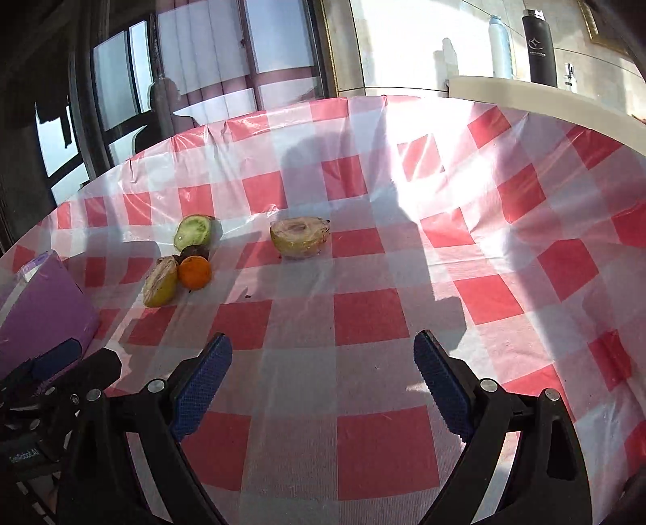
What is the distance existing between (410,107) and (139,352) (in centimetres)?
42.5

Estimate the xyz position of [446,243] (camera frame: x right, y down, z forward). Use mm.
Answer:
(137, -27, 257)

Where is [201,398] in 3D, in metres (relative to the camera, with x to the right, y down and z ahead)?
(-0.046, 0.049, 0.075)

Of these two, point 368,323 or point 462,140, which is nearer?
point 368,323

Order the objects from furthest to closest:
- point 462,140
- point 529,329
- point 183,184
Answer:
point 183,184, point 462,140, point 529,329

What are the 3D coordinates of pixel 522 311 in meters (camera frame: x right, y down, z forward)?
(0.174, 0.039, 0.166)

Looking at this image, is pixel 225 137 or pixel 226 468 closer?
pixel 226 468

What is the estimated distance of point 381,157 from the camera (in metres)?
0.297

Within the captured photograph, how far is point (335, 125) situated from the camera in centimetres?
28.2

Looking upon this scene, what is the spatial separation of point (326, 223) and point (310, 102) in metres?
0.165

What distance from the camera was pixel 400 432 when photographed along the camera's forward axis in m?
0.119

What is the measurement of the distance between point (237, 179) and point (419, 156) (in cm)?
24.6

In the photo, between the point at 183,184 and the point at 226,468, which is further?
the point at 183,184

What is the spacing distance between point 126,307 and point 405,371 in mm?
327

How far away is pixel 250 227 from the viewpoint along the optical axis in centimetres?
33.9

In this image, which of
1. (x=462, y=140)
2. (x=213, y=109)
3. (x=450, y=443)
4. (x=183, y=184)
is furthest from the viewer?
(x=213, y=109)

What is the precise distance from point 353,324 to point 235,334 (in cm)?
10.0

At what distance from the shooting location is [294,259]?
272 millimetres

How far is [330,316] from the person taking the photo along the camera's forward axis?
201 millimetres

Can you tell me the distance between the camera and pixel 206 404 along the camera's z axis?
7.8 centimetres

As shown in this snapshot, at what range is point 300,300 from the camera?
0.724 ft

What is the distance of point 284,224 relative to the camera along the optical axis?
0.885 ft

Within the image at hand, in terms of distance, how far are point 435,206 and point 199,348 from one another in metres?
0.303
